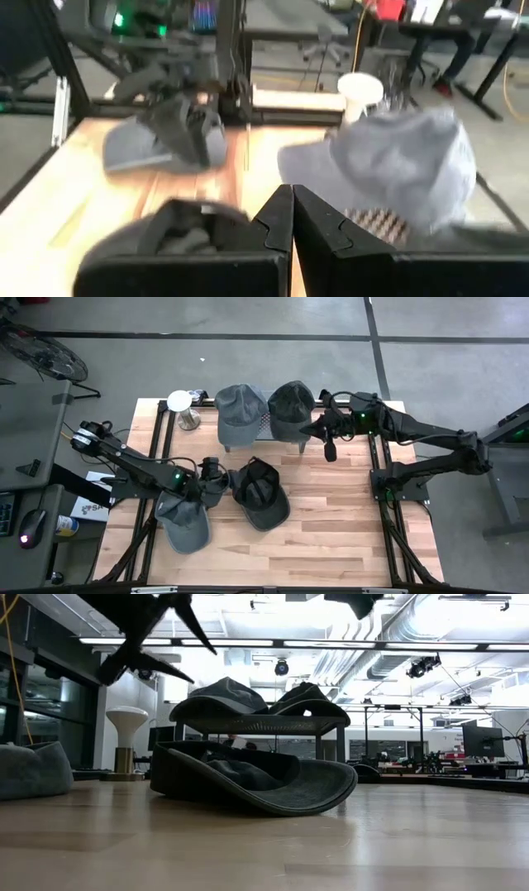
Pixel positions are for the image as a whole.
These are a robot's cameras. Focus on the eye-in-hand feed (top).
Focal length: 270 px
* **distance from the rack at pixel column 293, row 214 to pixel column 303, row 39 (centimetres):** 98.2
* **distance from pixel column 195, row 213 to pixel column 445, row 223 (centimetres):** 35.8
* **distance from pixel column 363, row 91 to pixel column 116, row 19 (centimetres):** 45.7
